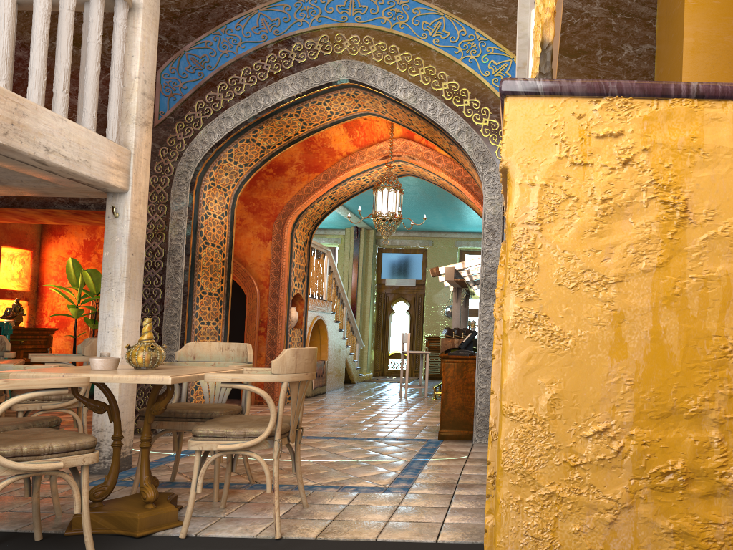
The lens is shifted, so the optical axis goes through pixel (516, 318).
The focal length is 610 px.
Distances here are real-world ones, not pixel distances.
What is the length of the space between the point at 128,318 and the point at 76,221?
4.13 meters

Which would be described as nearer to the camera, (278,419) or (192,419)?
(278,419)

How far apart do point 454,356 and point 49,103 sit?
598cm

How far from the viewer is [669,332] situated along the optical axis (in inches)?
64.9

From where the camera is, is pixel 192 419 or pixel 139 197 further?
pixel 139 197

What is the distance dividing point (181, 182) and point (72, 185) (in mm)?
2391

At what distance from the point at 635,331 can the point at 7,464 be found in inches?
124

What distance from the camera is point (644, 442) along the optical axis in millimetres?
1631

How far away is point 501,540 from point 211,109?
7688mm

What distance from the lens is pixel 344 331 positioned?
48.3 ft

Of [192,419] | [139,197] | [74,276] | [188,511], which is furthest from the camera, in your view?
[74,276]

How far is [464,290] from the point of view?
13.2 meters

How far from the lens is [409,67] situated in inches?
297

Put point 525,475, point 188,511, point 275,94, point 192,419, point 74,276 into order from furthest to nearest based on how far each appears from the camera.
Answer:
point 74,276, point 275,94, point 192,419, point 188,511, point 525,475

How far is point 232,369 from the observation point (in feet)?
14.1

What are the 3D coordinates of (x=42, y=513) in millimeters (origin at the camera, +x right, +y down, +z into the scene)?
(-3183, 1323, 4150)

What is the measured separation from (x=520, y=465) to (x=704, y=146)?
0.99 metres

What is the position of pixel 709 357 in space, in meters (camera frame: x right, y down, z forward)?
(0.53, 0.11, 1.64)

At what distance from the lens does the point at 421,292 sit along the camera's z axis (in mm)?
18663

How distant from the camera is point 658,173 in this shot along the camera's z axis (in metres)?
1.66

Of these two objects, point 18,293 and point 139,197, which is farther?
point 18,293

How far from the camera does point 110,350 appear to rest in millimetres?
5326

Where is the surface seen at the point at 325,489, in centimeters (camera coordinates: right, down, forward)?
(-151, 139, 496)
